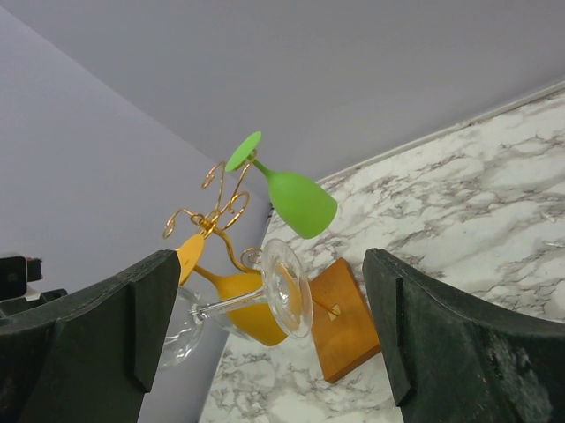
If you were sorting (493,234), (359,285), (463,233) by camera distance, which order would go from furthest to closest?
1. (359,285)
2. (463,233)
3. (493,234)

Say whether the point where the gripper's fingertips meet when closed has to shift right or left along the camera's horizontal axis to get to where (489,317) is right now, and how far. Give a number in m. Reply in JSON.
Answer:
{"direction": "right", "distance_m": 0.051}

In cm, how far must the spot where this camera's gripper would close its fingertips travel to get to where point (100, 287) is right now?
6.8

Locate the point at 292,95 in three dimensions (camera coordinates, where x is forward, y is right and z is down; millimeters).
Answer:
(786, 18, -268)

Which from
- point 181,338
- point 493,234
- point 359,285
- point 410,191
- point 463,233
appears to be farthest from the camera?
point 410,191

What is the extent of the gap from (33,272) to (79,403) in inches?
13.27

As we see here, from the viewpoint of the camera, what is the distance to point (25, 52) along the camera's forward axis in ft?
2.566

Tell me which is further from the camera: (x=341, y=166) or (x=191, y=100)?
(x=341, y=166)

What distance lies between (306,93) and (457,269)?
18.81 inches

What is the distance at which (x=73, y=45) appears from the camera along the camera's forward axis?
2.697 ft

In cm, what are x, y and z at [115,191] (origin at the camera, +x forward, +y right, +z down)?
(84.1, -41.4, -5.3)

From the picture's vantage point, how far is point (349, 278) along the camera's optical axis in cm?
66.6

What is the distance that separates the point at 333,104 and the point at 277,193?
14.12 inches

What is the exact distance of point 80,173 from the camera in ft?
2.620

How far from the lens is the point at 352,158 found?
0.899 metres

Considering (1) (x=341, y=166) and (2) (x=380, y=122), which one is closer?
(2) (x=380, y=122)

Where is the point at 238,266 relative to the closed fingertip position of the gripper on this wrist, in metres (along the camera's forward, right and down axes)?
(0.400, -0.067, 0.065)

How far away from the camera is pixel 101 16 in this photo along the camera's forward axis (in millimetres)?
737

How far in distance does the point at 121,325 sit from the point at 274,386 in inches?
25.82

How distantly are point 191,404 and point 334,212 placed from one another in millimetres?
622

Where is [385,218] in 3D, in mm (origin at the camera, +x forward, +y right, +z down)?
(716, 208, 12)

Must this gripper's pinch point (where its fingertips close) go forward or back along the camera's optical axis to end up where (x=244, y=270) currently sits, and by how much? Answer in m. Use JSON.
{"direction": "forward", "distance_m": 0.403}

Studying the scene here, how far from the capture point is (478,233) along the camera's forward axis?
54.8 centimetres

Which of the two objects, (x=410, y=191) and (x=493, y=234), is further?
(x=410, y=191)

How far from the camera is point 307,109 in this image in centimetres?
80.8

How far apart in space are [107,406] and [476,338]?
0.091 meters

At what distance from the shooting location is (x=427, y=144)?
29.47 inches
